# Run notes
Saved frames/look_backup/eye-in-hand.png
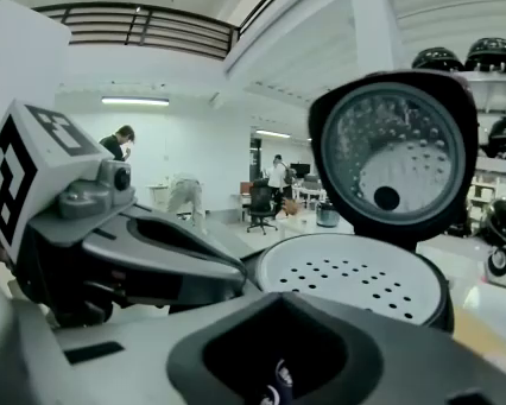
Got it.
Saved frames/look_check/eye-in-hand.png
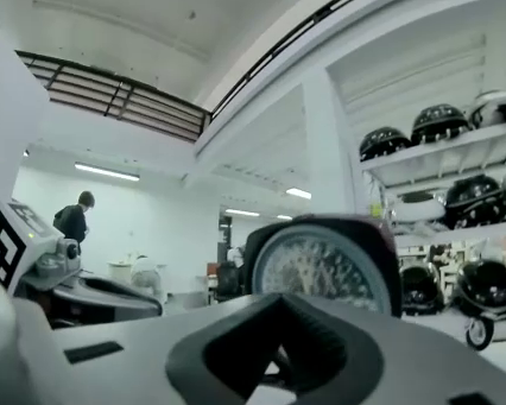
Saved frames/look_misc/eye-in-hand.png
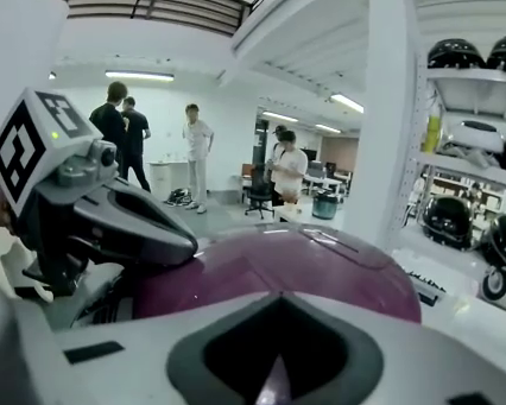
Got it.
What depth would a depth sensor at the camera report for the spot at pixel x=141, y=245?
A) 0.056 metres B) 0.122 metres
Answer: B
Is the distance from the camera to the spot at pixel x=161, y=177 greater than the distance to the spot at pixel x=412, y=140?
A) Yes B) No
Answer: A
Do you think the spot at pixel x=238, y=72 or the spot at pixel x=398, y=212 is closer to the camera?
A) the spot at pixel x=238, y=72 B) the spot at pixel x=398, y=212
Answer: B
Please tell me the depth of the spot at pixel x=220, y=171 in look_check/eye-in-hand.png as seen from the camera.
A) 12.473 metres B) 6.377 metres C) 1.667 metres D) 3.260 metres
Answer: D
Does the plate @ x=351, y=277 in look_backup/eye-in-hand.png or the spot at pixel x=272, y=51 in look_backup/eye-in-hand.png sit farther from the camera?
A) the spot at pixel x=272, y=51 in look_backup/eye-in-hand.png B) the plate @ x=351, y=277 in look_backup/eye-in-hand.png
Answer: A
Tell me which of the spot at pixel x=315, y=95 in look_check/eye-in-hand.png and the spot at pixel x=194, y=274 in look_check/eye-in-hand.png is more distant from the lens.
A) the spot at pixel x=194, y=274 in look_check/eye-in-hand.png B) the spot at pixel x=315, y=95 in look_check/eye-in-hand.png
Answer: A
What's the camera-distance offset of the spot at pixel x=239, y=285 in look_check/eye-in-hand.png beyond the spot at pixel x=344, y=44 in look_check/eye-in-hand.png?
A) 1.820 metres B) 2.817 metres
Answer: B
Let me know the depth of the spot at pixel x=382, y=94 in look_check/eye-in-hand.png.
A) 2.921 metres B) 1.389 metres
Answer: B
